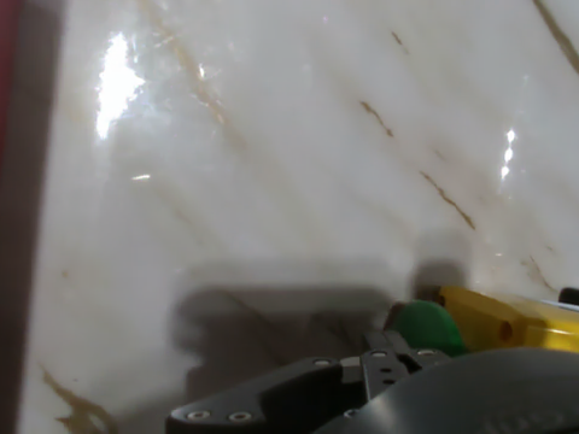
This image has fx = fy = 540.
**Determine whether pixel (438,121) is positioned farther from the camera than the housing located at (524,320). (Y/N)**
Y

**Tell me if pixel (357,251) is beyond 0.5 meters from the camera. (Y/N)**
N

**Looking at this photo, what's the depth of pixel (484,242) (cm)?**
26.4 centimeters

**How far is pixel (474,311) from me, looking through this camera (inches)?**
8.5 inches

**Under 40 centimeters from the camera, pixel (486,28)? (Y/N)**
Y

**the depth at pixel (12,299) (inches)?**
8.7 inches

